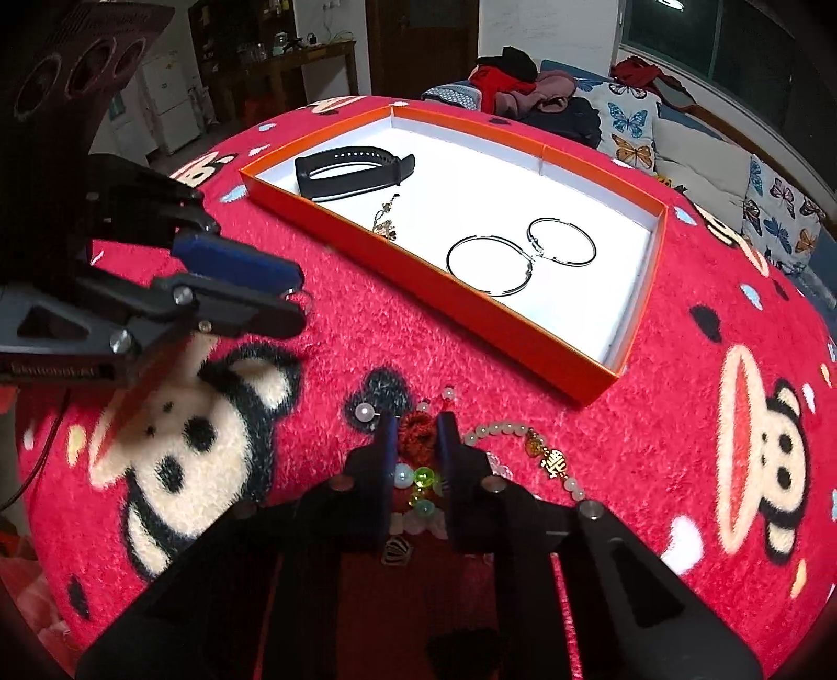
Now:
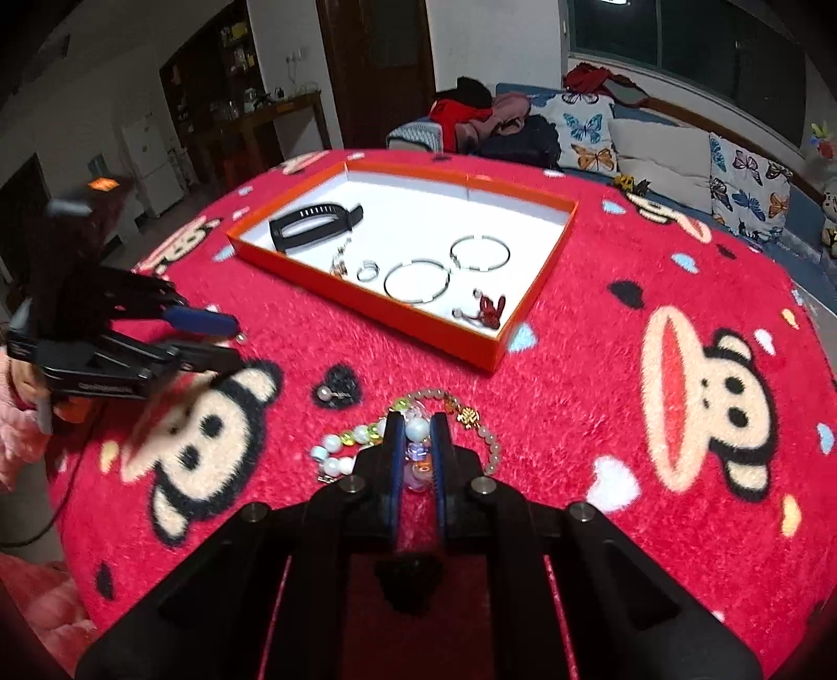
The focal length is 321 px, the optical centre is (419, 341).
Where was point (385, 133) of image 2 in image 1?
[421, 91]
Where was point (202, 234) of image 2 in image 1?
[211, 170]
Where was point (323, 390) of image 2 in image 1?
[362, 406]
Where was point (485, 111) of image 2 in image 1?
[528, 85]
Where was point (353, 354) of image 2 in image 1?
[405, 355]
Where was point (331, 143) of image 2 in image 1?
[359, 95]
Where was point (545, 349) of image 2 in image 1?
[635, 379]
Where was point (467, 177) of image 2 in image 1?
[543, 146]
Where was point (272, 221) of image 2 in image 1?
[299, 159]
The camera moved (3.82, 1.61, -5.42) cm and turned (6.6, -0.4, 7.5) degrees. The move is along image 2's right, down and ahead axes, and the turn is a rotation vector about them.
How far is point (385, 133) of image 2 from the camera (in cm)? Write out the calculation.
Match in image 1: (421, 91)
Lens distortion: too large to triangulate
Depth ≈ 216.3 cm
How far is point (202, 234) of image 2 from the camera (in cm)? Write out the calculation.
Match in image 1: (211, 170)
Lens distortion: too large to triangulate
Depth ≈ 37.8 cm
